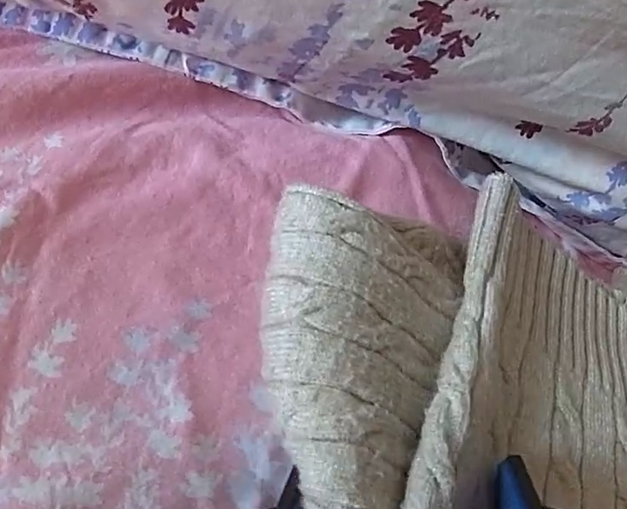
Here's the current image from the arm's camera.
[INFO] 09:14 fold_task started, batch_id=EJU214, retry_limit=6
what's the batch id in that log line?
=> The batch id is EJU214.
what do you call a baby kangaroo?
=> A joey
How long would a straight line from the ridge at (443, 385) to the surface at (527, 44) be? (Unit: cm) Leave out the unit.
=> 9.4
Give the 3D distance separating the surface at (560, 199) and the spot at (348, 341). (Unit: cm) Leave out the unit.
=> 12.3
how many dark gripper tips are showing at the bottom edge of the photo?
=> Two are showing, one on each side.
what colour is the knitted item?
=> It's a cream or beige colour.
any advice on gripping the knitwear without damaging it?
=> Pinch a thick fold gently and lift slowly so the knit doesn't snag or stretch.
